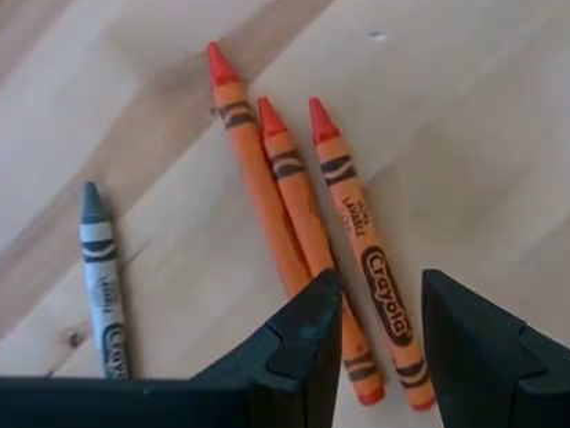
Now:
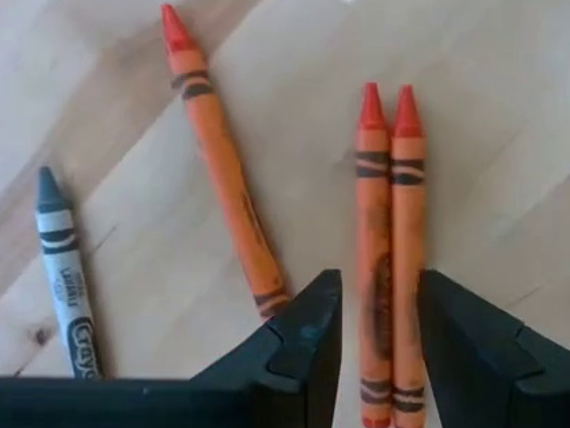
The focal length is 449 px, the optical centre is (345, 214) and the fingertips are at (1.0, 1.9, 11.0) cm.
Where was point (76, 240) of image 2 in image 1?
[114, 251]
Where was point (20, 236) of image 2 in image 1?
[62, 244]
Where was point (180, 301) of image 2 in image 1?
[210, 310]
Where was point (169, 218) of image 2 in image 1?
[204, 231]
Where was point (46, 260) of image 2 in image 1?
[86, 268]
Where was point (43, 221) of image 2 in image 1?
[85, 232]
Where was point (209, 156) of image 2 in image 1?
[250, 178]
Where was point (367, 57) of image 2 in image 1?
[394, 93]
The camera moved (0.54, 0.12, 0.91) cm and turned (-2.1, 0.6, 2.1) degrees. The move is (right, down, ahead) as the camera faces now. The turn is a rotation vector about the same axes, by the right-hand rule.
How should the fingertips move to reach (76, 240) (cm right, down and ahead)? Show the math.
In image 1: (114, 251)
Lens distortion: small
With the camera's turn undone = (114, 251) rotated by (2.1, -0.6, -2.1) degrees = (110, 243)
Parallax in x = 110 − 76 = 34 px
Pixels from centre = 110 − 345 = -235 px
Depth = (focal length × move right − pixels from centre × move ahead) / parallax = (449 × 0.54 − (-235) × 0.91) / 34 = (242.46 − (-213.85)) / 34 = 456.31 / 34 = 13.4 cm
Right of the camera = (x − centre x) × depth / focal length = (76 − 345) × 13.4 / 449 = -8.0 cm
Down from the camera = (y − centre y) × depth / focal length = (240 − 214) × 13.4 / 449 = 0.8 cm
Offset = (right, down, depth) − fingertips = (-8.0, 0.8, 13.4) − (1.0, 1.9, 11.0) = (-9.0, -1.1, 2.4) cm
If I closed now, would that point be between the fingertips? no
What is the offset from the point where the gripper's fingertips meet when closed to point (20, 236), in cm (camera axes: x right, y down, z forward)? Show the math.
In image 1: (62, 244)
Lens distortion: small
With the camera's turn undone = (62, 244) rotated by (2.1, -0.6, -2.1) degrees = (57, 238)
Parallax in x = 57 − 20 = 37 px
Pixels from centre = 57 − 345 = -288 px
Depth = (focal length × move right − pixels from centre × move ahead) / parallax = (449 × 0.54 − (-288) × 0.91) / 37 = (242.46 − (-262.08)) / 37 = 504.54 / 37 = 13.6 cm
Right of the camera ≈ -10.0 cm
Down from the camera ≈ 0.7 cm
Offset = (right, down, depth) − fingertips = (-10.0, 0.7, 13.6) − (1.0, 1.9, 11.0) = (-11.0, -1.2, 2.6) cm
If I closed now, would that point be between the fingertips? no
